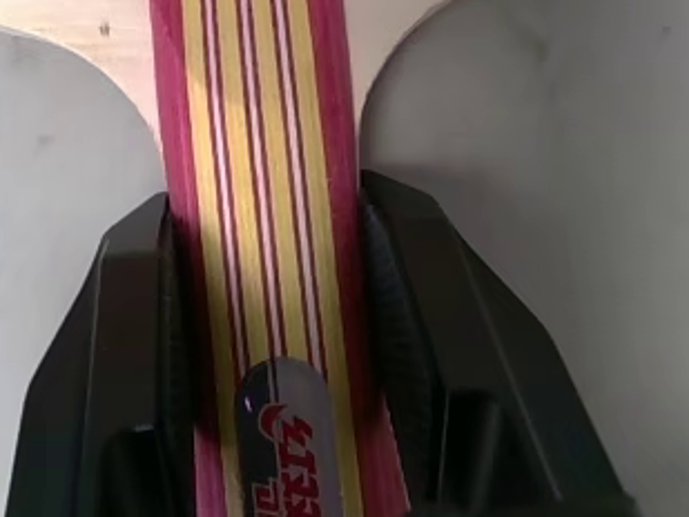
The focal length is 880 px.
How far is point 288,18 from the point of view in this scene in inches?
4.59

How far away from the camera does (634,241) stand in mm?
140

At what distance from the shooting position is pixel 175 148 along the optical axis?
117mm

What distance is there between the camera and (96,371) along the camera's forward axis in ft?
0.291

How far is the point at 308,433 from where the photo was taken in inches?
4.76

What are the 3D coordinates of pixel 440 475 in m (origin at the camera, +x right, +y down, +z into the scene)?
(0.010, 0.022, 0.094)

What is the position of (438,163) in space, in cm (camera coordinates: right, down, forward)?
(1.4, -1.5, 13.9)

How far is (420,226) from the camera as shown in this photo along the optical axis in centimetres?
11.1

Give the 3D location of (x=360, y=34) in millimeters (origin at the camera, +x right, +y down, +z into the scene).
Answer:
(2, -31, 120)

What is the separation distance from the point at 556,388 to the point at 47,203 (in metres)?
0.087

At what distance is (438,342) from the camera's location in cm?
9.4

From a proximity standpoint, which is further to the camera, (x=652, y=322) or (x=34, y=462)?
(x=652, y=322)

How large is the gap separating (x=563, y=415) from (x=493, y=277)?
0.022 m

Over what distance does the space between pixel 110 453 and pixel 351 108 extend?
59 mm

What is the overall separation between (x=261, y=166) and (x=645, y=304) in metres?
0.065

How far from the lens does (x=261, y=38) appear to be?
0.117 metres

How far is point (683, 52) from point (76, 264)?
0.101 metres

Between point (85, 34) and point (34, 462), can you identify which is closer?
point (34, 462)

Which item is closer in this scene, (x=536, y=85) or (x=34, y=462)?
(x=34, y=462)

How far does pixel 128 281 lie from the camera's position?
10.2cm
